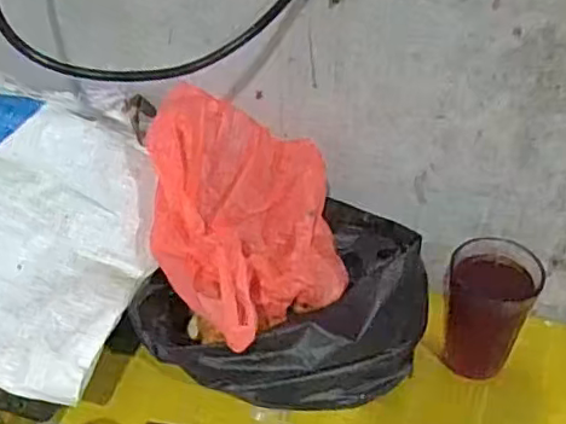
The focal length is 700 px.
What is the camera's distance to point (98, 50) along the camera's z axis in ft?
2.312

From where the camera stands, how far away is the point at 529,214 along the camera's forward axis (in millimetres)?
672

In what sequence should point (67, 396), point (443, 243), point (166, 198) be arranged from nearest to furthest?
point (67, 396), point (166, 198), point (443, 243)

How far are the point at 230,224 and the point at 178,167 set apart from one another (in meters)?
0.071

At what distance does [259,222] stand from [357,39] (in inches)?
7.21

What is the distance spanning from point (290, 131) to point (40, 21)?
27.5 cm

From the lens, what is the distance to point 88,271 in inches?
25.11

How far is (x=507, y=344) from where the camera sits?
0.639 meters

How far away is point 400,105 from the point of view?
63.4cm

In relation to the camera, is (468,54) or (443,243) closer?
(468,54)

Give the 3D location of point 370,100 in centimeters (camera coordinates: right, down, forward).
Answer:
(7.9, -10.0, 63.9)

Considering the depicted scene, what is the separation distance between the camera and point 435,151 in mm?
656

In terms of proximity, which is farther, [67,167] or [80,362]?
[67,167]

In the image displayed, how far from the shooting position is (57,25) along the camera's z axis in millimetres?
694

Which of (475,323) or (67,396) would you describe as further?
(475,323)

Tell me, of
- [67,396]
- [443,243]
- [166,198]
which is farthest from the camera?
[443,243]

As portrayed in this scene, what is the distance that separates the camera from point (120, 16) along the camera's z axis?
0.668 m

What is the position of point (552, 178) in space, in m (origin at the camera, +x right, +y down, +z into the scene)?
(0.237, -0.030, 0.636)

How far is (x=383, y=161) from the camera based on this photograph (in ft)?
2.233

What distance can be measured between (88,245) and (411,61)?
335 millimetres

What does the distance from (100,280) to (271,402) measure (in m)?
0.189

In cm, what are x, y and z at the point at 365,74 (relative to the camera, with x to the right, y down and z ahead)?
(7.3, -12.1, 62.4)

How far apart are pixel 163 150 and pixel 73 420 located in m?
0.266
